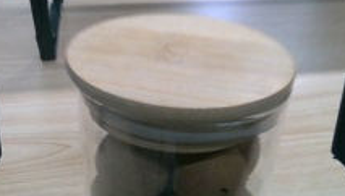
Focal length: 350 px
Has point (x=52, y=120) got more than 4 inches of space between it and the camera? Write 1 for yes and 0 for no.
1
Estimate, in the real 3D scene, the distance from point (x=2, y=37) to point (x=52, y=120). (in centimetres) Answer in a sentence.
Point (x=2, y=37) and point (x=52, y=120) are 18.0 centimetres apart.
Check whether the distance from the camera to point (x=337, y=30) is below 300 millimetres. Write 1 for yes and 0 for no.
0
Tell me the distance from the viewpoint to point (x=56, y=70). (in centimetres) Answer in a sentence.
From the viewpoint of this photo, point (x=56, y=70) is 30.6 centimetres away.
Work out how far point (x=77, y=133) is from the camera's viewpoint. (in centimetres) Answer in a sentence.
The camera is separated from point (x=77, y=133) by 23.3 centimetres.
